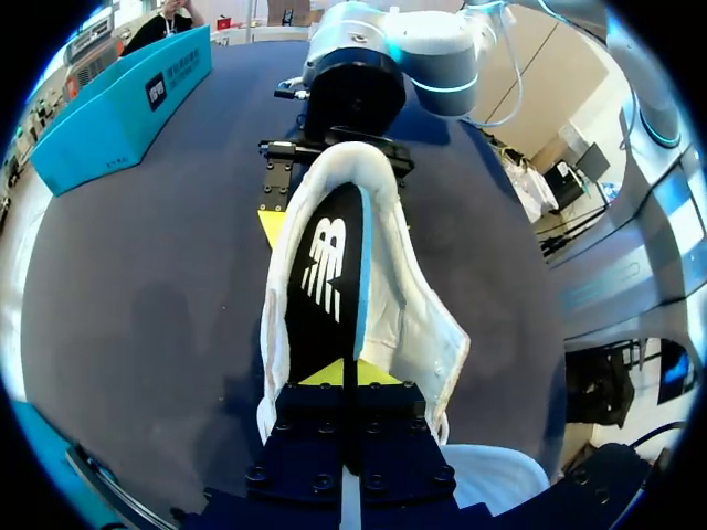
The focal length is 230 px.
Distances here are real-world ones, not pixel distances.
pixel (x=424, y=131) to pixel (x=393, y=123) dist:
5.8cm
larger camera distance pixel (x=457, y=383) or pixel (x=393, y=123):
pixel (x=393, y=123)
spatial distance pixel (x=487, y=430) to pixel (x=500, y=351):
9.3cm
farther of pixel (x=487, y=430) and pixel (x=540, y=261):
pixel (x=540, y=261)
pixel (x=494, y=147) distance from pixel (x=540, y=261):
249.2cm
